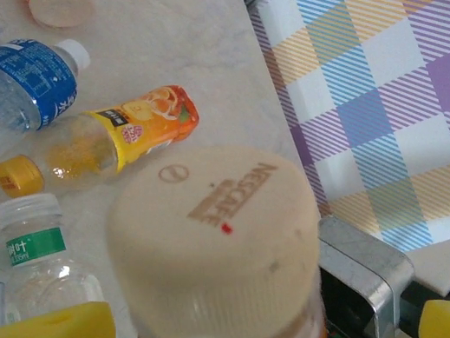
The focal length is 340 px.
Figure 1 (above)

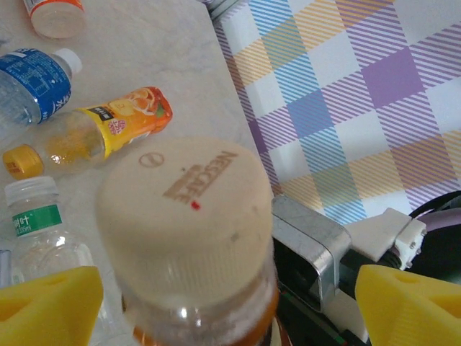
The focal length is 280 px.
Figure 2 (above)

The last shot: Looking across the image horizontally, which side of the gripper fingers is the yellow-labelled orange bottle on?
left
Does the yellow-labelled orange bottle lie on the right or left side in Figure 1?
left
